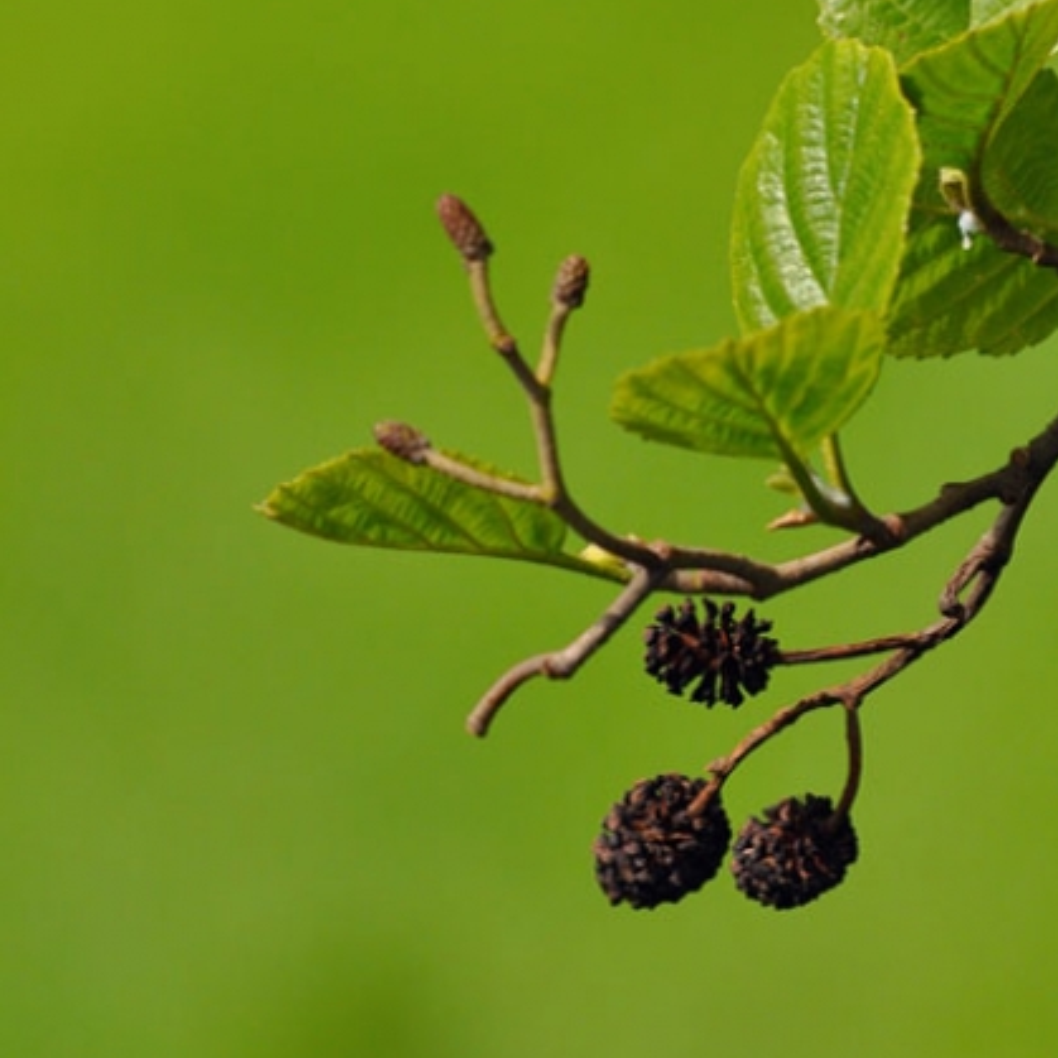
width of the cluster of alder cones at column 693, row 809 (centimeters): 2.6
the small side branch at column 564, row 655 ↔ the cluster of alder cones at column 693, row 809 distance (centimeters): 5.2
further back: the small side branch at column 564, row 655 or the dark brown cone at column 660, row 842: dark brown cone
